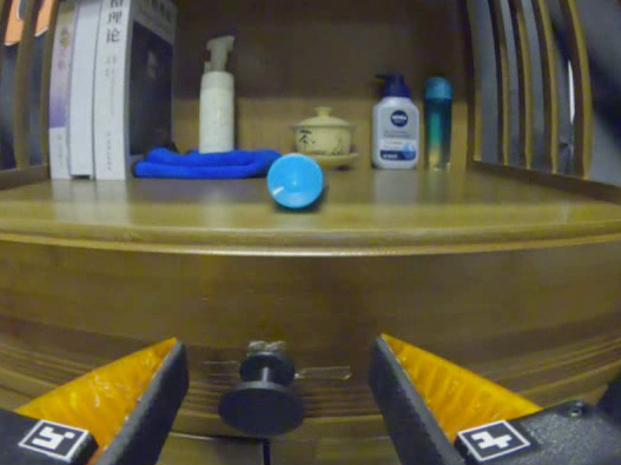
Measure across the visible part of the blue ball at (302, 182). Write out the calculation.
Actual span ~ 3.4 cm
Opposite edges: (266, 182), (325, 182)
Span in the image = 325 - 266 = 59 px
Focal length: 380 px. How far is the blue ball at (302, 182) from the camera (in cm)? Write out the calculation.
Distance from the camera = focal length * actual span / span in the image = 380 * 3.4 / 59 = 21.9 cm
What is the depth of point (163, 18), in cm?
43.5
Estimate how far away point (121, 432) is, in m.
0.074
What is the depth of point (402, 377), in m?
0.109
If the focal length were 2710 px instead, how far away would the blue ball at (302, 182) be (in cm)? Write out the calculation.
Distance from the camera = focal length * actual span / span in the image = 2710 * 3.4 / 59 = 156.2 cm
